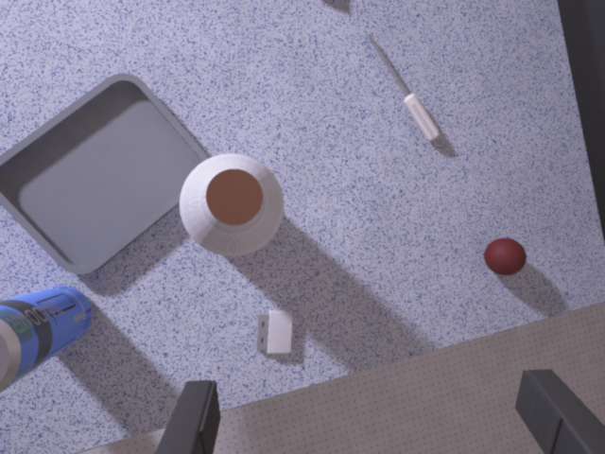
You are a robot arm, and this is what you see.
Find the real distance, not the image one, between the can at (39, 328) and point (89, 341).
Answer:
10.9 cm.
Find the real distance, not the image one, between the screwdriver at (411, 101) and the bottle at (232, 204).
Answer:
27.5 cm.
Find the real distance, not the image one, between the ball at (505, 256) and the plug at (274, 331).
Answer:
24.2 cm.
